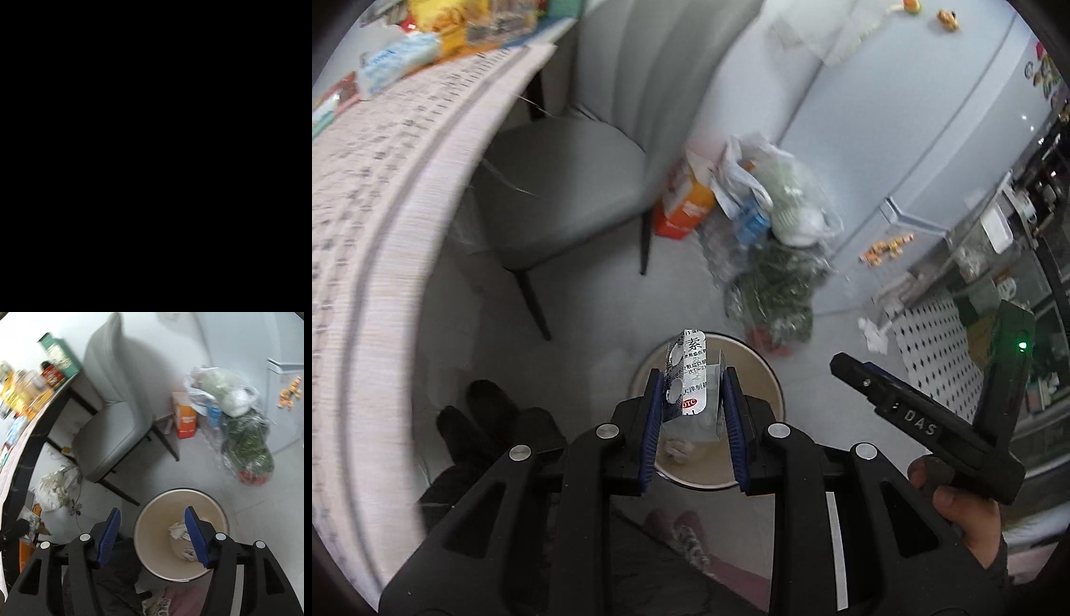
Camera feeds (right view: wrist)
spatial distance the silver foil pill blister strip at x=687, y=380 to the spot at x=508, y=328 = 0.85 m
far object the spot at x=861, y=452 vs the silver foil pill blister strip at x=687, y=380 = The silver foil pill blister strip at x=687, y=380
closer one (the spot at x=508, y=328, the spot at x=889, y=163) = The spot at x=889, y=163
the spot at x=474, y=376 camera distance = 0.67 m
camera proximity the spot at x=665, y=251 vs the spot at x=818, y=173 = The spot at x=818, y=173
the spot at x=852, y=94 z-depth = 0.58 m
